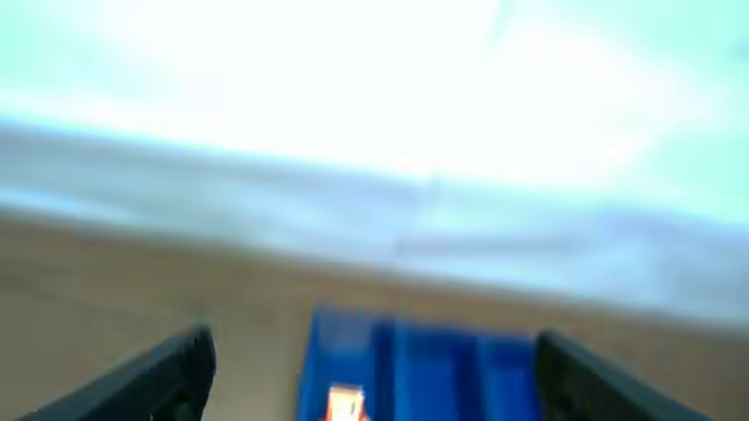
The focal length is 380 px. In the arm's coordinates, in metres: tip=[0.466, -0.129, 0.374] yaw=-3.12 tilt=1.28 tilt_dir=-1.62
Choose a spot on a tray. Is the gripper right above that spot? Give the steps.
Tray: pixel (421, 374)
Where the gripper would land: below the picture
Offset right in the picture: about 0.159 m
Offset up in the picture: about 0.163 m
Picture right, in the arm's axes = (cos(yaw), sin(yaw)) = (cos(-3.12), sin(-3.12)) = (-1.000, -0.022)
Picture up, in the arm's axes = (-sin(yaw), cos(yaw)) = (0.022, -1.000)
Move = offset right * picture right + offset up * picture up = 0.159 * (-1.000, -0.022) + 0.163 * (0.022, -1.000) = (-0.155, -0.166) m
Target = tip + move = (0.466, -0.129) + (-0.155, -0.166) = (0.311, -0.295) m
Length of the move = sqrt((-0.155)^2 + (-0.166)^2) = 0.227 m
Lined up (within 0.02 m)? 0.227 >= 0.02, so no
